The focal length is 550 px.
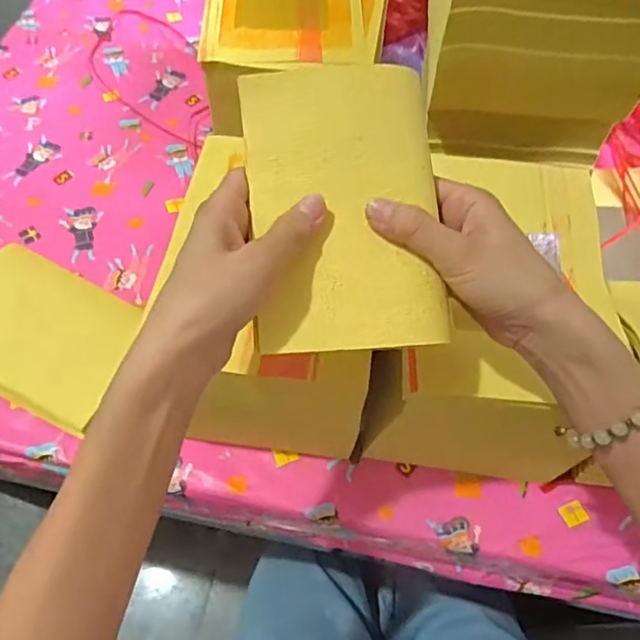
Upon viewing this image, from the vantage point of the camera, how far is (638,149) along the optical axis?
667 millimetres

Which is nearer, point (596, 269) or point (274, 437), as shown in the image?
point (596, 269)

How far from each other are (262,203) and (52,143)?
478mm

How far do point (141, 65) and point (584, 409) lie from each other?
70.7 centimetres

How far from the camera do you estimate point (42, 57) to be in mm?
739

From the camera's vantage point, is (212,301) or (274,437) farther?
(274,437)

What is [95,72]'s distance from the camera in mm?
733

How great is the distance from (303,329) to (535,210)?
264 mm

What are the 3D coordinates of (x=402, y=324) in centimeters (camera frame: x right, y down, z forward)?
(4.6, 0.2, 30.6)

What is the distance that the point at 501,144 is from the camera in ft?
1.639

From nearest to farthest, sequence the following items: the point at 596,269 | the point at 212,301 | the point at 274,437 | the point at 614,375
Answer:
the point at 212,301 < the point at 614,375 < the point at 596,269 < the point at 274,437

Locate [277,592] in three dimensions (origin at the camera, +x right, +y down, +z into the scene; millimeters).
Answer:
(-46, 294, 593)

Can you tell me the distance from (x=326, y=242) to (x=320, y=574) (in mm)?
454

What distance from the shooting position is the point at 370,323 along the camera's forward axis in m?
0.305

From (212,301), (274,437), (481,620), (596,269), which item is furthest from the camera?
(481,620)

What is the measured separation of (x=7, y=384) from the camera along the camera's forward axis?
0.441 metres

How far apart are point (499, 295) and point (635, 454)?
0.370ft

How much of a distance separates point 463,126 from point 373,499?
341mm

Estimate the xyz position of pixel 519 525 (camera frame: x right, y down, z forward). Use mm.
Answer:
(166, 170, 457)

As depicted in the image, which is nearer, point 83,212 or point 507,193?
point 507,193

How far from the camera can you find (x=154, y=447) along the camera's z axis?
0.269m

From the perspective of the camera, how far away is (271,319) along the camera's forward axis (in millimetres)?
297

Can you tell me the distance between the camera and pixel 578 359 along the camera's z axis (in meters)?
0.294
